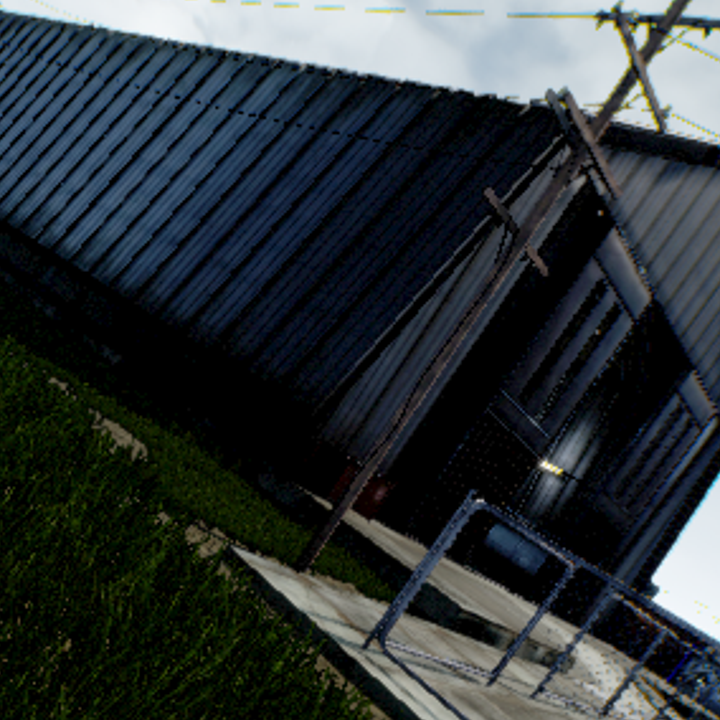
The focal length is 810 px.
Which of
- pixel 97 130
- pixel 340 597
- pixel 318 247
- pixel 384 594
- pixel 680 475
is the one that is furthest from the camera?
pixel 680 475

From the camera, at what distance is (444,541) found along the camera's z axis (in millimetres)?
9404

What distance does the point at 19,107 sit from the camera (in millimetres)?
36720

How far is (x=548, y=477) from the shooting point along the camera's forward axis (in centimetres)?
4441

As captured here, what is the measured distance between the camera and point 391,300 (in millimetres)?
20742

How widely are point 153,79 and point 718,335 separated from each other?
923 inches

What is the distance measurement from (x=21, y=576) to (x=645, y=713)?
26411mm

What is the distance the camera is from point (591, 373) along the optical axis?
93.2 feet

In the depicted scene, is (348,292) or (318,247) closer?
(348,292)

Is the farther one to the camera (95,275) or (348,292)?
(95,275)

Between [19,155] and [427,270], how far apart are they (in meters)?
21.4

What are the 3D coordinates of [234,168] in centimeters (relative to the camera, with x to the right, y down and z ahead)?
(-415, -595, 2678)

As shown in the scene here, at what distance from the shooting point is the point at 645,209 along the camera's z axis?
26.7m

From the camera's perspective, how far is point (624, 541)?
3713 centimetres

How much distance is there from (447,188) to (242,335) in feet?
20.7

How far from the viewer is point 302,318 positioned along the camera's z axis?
70.7ft

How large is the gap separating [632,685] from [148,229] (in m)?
22.6

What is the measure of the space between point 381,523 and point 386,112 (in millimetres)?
11706

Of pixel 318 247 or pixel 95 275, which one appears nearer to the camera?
pixel 318 247

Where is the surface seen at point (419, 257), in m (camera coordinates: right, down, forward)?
(1.26, -2.37, 21.25)

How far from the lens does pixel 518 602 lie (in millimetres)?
28505

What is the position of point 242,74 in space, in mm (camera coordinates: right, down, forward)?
(-4342, -9710, 29892)

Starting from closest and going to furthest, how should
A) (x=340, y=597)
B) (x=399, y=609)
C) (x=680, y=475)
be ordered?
(x=399, y=609) < (x=340, y=597) < (x=680, y=475)
